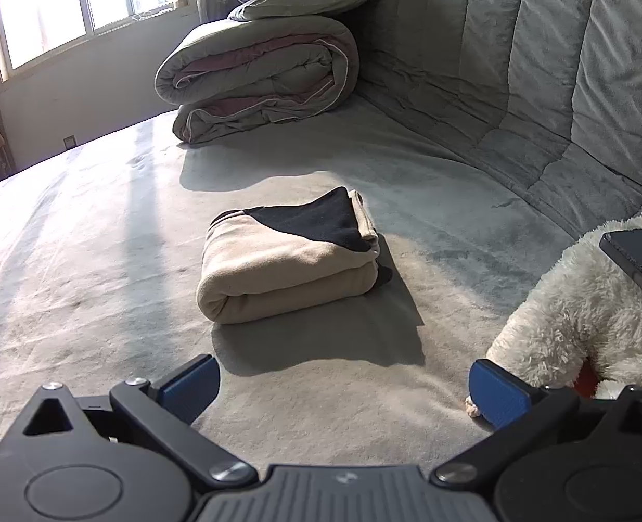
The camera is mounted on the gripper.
The picture puts the padded grey backrest at (575,51) at a depth of 0.368 m.
The z-distance from the camera to pixel (513,233) is 0.416 m.
The vector from the white plush toy at (596,317) to pixel (35,102) has a length of 2.959 m.
From the lens, the white plush toy at (596,317) is about 0.238 m away.
The distance from the camera to the rolled duvet at (263,77) is 0.895 m.
The direct distance between pixel (484,423) and the padded grey backrest at (575,51) works out to 0.463 m.
Between pixel (193,74) and pixel (484,423), the more distant from the lens is pixel (193,74).
